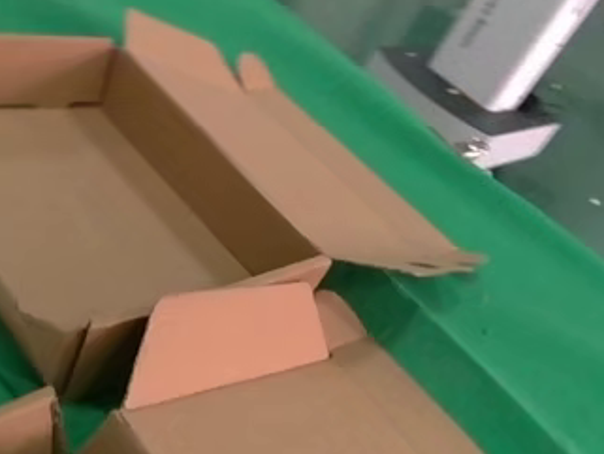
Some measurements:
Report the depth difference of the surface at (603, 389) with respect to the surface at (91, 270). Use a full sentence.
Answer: Subtracting the depth of the surface at (91, 270) from that of the surface at (603, 389) gives 15.4cm.
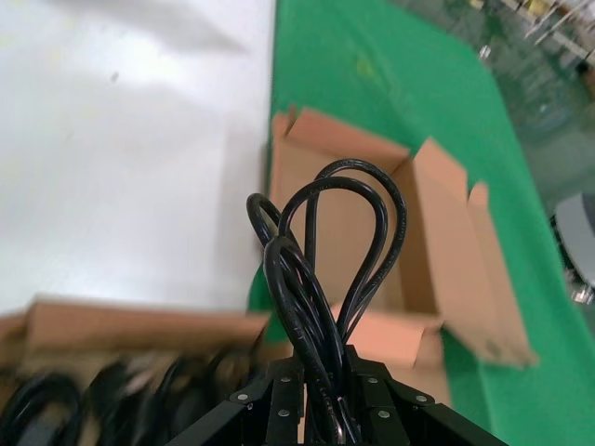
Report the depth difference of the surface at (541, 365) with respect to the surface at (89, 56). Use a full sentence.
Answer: Subtracting the depth of the surface at (89, 56) from that of the surface at (541, 365) gives 10.1cm.
